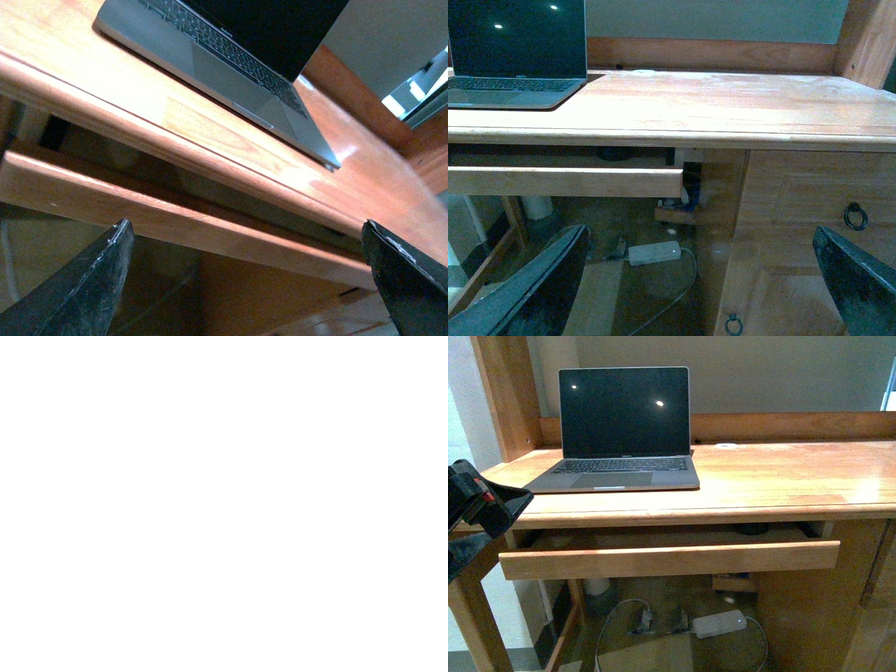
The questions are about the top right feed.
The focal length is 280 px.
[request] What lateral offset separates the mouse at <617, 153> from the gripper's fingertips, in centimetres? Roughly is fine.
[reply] left: 9 cm
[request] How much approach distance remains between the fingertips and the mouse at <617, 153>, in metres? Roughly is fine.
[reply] 0.28 m
